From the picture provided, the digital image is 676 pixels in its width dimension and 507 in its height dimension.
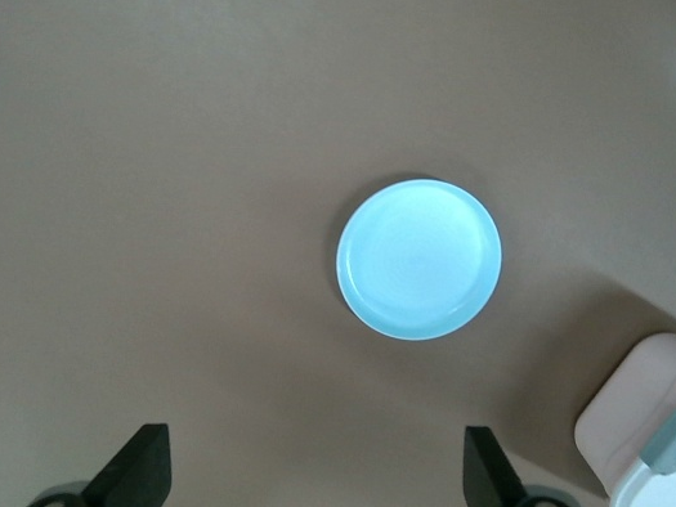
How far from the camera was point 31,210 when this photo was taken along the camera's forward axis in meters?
0.539

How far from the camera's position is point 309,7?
0.504m

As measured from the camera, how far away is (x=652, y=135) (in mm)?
555

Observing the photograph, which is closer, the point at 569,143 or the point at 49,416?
the point at 569,143

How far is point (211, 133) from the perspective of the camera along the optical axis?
52.9cm

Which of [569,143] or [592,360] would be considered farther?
[592,360]

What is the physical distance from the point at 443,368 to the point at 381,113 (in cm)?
31.3

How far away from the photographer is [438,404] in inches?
24.61

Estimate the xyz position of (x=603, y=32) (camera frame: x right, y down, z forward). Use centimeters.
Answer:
(28.1, -23.4, 52.5)

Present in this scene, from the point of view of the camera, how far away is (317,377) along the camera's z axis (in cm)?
60.6

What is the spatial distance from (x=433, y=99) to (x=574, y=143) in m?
0.169

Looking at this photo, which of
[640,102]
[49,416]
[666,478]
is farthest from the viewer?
[49,416]

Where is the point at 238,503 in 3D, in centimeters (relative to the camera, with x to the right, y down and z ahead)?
(-13.0, 32.8, 64.6)

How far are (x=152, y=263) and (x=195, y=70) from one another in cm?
21.2

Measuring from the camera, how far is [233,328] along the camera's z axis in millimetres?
585

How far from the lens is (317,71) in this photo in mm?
520

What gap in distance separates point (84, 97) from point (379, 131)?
0.305 m

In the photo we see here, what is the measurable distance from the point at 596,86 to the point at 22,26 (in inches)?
23.34

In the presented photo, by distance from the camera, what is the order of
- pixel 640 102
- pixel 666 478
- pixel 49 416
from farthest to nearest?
pixel 49 416, pixel 640 102, pixel 666 478

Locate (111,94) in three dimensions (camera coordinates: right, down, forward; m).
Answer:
(-0.231, -0.162, 0.515)

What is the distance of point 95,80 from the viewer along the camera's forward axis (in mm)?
511

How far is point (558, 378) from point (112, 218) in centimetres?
56.8
